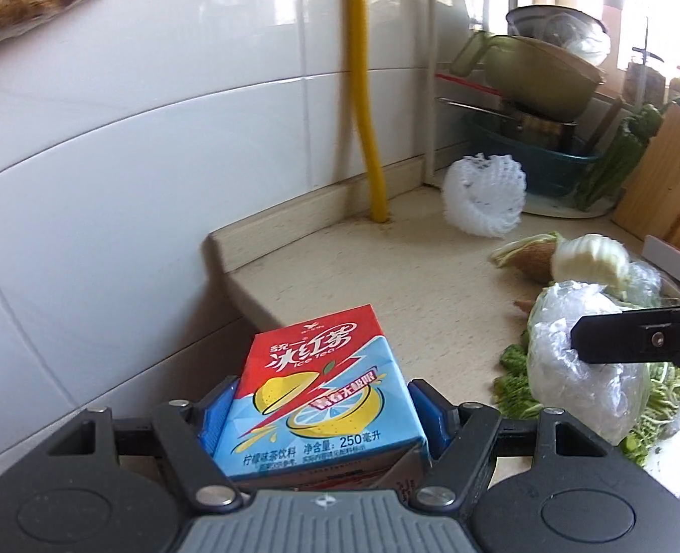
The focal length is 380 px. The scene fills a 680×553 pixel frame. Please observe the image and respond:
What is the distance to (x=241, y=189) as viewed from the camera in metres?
0.339

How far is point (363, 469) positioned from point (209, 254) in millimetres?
295

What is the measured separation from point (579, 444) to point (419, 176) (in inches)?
18.29

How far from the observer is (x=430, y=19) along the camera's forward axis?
372 mm

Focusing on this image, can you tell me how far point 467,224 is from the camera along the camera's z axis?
1.221 ft

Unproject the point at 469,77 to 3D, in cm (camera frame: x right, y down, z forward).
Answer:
(17.2, -26.3, 42.5)

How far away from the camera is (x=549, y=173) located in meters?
0.439

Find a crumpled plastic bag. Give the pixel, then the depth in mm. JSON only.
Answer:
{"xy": [572, 345], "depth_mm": 153}

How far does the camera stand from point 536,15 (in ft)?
1.206

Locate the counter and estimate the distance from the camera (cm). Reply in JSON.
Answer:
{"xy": [371, 269], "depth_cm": 35.4}

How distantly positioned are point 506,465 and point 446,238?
0.860 feet

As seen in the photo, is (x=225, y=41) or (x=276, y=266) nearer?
(x=225, y=41)

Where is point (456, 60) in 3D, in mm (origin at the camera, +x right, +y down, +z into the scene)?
(147, -270, 398)

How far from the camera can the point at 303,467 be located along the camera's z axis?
0.089 metres

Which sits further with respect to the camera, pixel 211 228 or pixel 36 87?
pixel 211 228

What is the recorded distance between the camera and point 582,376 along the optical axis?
14.4 centimetres

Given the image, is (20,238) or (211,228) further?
(211,228)

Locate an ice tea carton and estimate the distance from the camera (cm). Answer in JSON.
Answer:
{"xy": [316, 395], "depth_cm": 11.6}

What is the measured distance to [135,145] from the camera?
0.248m

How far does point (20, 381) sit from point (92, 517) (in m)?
0.325

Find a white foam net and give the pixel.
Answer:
[482,194]
